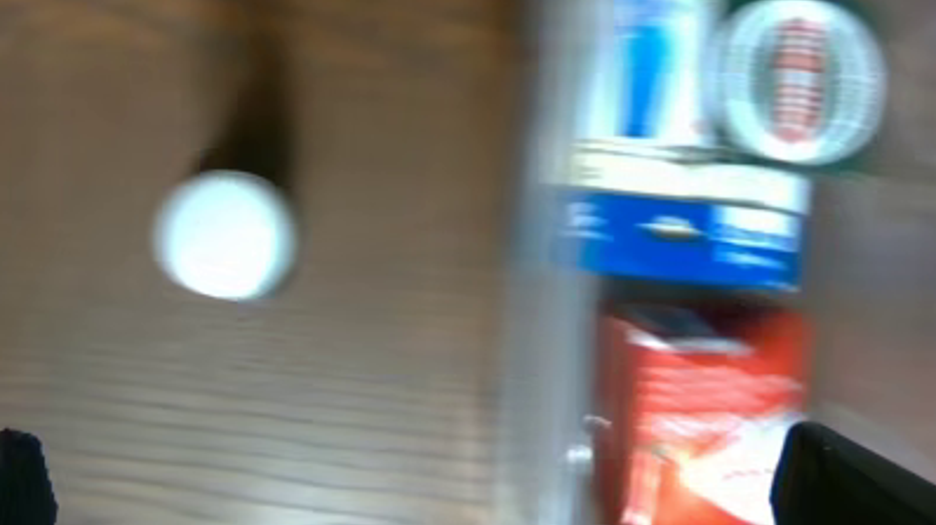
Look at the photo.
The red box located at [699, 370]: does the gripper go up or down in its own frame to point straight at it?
Move the gripper down.
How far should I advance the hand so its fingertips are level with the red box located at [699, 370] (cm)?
15cm forward.
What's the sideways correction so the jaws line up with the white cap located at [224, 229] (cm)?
4cm left, more or less.
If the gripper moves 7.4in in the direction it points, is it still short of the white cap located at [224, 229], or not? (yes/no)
No.
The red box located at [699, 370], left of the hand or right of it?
Should be right.
